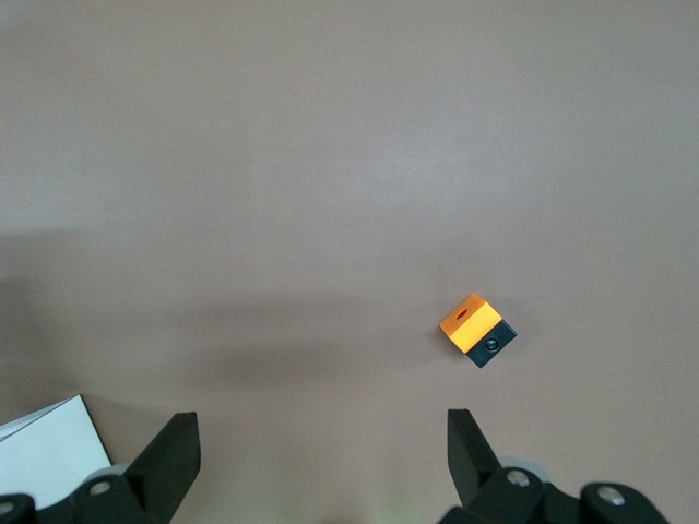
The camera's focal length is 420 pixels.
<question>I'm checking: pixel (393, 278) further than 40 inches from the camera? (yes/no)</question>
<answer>No.</answer>
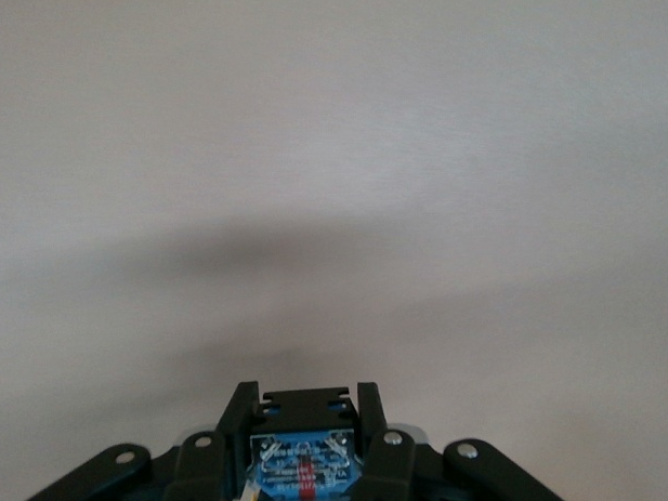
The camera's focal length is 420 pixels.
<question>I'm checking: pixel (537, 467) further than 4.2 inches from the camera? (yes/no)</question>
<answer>Yes.</answer>
